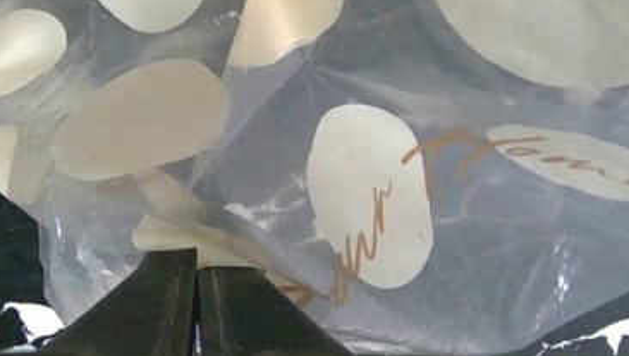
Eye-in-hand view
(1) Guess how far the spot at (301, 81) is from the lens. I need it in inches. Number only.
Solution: 6.8
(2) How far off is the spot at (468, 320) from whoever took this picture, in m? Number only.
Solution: 0.202
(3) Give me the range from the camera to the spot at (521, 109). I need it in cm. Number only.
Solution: 17.1
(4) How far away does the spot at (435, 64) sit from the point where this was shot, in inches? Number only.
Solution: 6.6
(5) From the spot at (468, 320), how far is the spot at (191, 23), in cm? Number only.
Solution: 10.4
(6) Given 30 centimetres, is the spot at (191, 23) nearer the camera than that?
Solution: Yes
